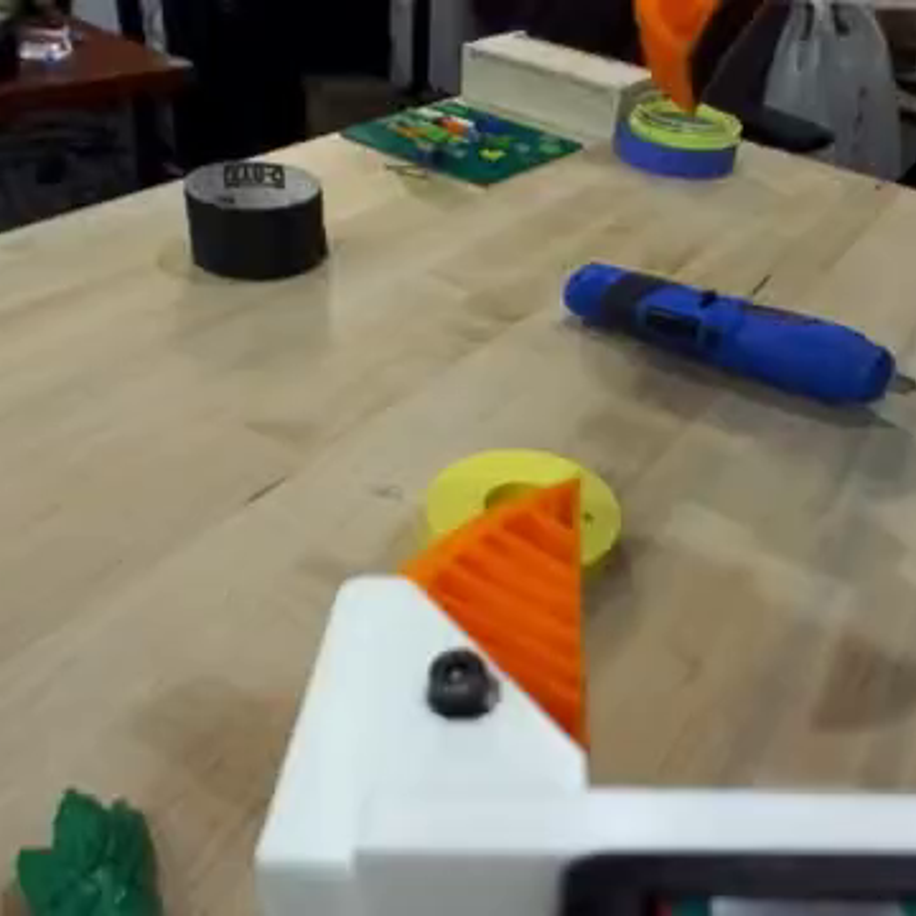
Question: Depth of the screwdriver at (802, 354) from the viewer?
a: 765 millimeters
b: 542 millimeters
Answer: b

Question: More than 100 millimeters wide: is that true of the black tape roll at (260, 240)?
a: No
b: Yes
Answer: a

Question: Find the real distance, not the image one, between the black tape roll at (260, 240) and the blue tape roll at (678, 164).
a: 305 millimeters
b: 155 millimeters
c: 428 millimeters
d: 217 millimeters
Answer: c

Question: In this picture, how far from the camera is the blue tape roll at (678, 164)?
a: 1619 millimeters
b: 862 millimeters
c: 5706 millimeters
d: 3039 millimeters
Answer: b

